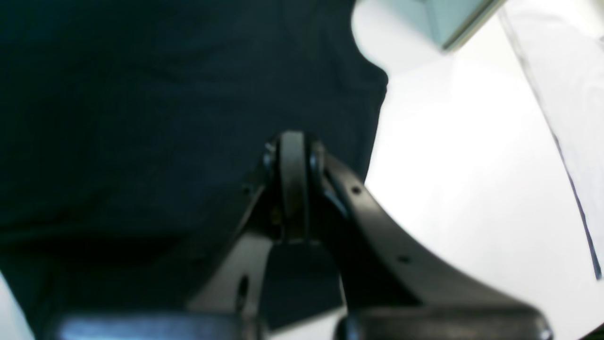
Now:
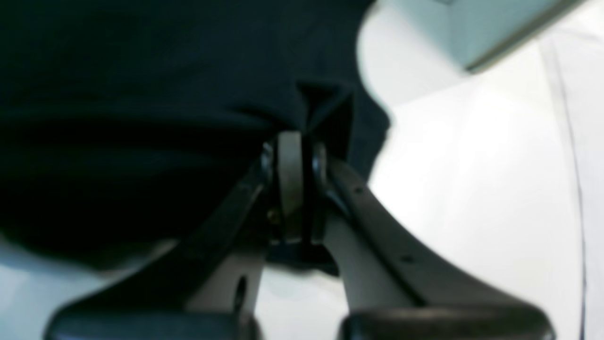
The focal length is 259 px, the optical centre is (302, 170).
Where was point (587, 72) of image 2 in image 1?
[543, 47]
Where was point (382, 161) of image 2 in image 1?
[384, 118]
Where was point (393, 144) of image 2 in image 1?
[391, 103]
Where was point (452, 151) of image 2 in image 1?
[445, 109]
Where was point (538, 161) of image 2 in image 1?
[519, 115]
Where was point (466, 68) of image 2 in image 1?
[443, 46]
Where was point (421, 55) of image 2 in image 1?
[404, 38]
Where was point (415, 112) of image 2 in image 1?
[408, 79]
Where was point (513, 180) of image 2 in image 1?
[501, 130]
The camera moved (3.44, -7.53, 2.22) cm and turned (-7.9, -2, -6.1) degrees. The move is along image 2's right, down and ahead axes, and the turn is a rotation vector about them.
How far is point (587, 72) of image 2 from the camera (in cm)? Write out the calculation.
In image 1: (543, 47)
Lens distortion: too large to triangulate
Estimated depth ≈ 35.3 cm
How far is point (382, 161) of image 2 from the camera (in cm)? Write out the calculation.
In image 1: (384, 118)
Lens distortion: small
Without the rotation = (384, 118) rotated by (7.9, 2, 6.1) degrees = (405, 89)
Parallax in y = 89 − 161 = -72 px
Pixels from centre = 89 − 170 = -81 px
Depth = (focal length × move down − pixels from centre × move ahead) / parallax = (259 × (-7.53) − (-81) × 2.22) / (-72) = (-1950.27 − (-179.82)) / (-72) = -1770.45 / (-72) = 24.6 cm
